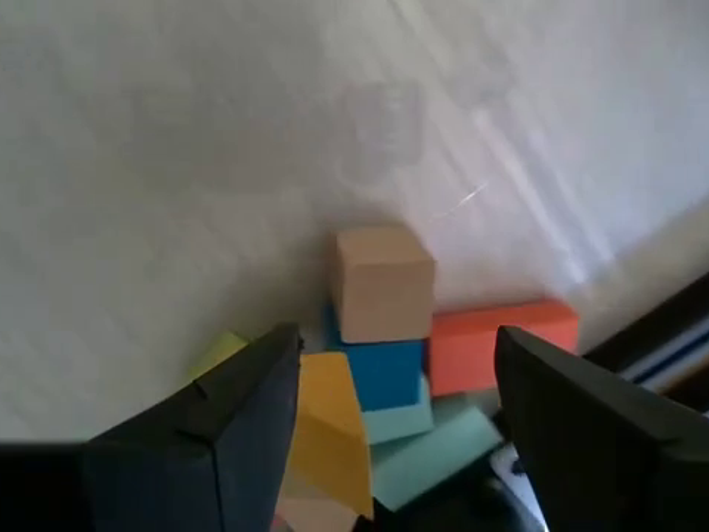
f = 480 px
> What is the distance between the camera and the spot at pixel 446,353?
19.4 centimeters
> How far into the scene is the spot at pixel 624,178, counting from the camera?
19.2 centimeters
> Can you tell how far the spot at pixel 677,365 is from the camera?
22.0 centimeters
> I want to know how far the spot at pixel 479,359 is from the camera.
19.9 centimeters
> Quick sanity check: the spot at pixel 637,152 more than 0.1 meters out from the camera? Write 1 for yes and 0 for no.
1
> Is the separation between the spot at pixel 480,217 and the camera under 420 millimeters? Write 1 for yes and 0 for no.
1
